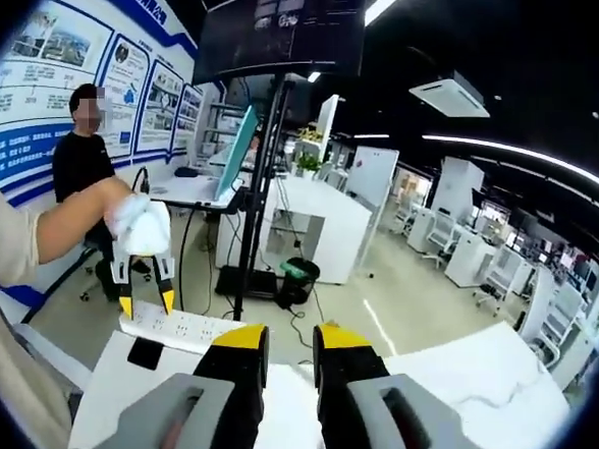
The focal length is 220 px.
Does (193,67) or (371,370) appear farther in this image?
(193,67)

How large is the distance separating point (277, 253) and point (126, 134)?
2.01 m

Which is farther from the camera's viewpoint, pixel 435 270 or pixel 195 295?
pixel 435 270

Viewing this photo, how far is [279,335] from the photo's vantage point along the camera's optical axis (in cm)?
122.2

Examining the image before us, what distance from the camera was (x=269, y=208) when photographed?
1603 mm

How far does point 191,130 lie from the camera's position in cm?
322.2

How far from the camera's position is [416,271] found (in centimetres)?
271.2

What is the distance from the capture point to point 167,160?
102.67 inches

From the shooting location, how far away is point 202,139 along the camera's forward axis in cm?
398.9

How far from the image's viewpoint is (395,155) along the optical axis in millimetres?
1825

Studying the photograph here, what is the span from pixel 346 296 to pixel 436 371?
1.56 metres

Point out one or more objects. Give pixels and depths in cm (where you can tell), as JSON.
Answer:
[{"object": "table", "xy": [117, 389]}, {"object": "power strip", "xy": [184, 329], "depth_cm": 27.7}]

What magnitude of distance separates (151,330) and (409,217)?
14.927 feet

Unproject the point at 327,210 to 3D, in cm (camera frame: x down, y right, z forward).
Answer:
(-11.3, 22.2, 169.2)

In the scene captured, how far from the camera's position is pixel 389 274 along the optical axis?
244.1 centimetres

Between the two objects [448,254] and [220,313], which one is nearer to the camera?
[220,313]

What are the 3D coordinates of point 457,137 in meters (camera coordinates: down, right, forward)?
(-1.753, 3.204, 3.184)

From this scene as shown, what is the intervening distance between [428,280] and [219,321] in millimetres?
2982
